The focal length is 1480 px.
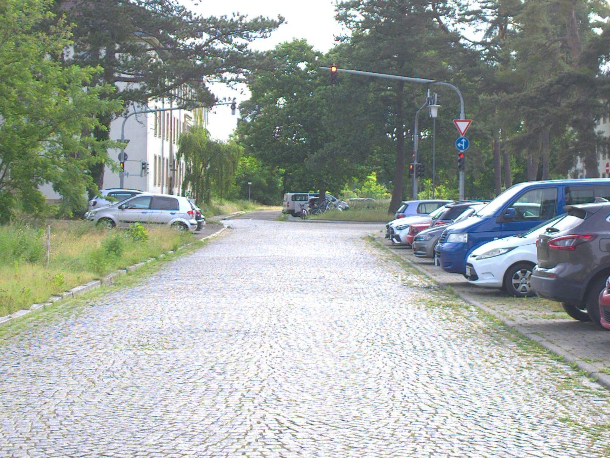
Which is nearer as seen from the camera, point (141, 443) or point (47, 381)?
point (141, 443)

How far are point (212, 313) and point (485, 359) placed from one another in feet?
18.8

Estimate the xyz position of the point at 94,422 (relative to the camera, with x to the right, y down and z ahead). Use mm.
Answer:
(-1436, 1313, 10071)

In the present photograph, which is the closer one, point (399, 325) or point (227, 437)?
point (227, 437)

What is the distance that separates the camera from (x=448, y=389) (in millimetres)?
12261

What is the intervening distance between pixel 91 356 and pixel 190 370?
154 centimetres

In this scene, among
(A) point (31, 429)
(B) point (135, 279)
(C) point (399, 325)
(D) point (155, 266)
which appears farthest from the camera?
(D) point (155, 266)

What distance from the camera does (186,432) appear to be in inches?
375

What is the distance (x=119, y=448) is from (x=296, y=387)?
3.37 meters

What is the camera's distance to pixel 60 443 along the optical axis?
9216 mm

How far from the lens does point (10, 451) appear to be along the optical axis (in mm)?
9009

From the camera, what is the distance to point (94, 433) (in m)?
9.66

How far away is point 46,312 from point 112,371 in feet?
20.7

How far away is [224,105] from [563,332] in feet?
166

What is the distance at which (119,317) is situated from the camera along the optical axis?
1913 centimetres

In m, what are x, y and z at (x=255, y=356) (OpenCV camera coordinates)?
(-0.48, 1.24, 14.46)

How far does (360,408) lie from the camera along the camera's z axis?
10899 mm

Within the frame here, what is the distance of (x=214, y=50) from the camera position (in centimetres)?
7067

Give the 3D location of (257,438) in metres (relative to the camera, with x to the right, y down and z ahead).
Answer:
(-0.30, 1.32, 9.41)

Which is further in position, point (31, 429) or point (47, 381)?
point (47, 381)

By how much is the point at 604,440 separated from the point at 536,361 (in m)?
5.29

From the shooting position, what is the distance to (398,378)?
506 inches

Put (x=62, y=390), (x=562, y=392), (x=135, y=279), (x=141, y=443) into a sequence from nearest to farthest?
(x=141, y=443)
(x=62, y=390)
(x=562, y=392)
(x=135, y=279)
